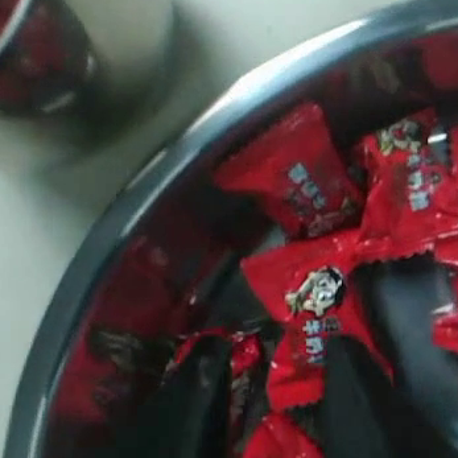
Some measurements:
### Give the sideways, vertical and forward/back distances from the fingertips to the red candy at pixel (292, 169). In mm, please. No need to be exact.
Right 3 millimeters / up 28 millimeters / forward 42 millimeters.

